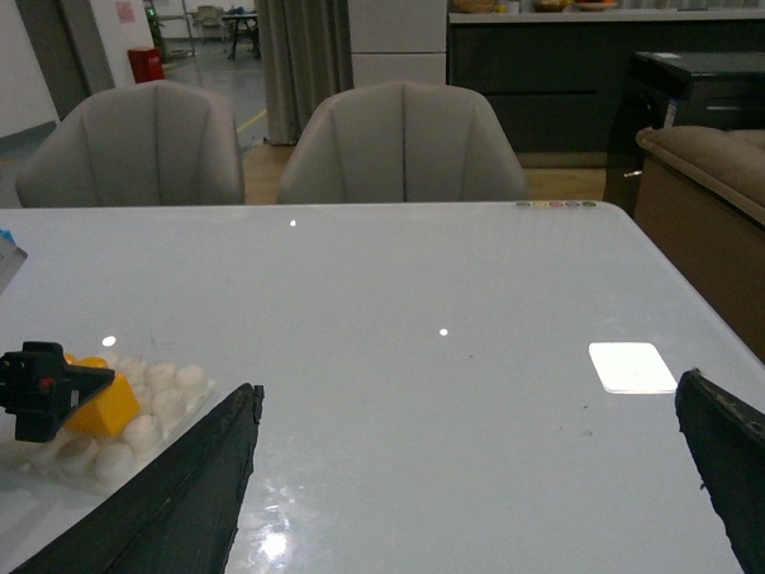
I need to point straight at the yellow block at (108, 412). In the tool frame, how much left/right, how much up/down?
The gripper should go 23.2 cm left and 20.7 cm down.
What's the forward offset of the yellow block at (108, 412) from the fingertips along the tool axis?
Around 19.7 cm to go.
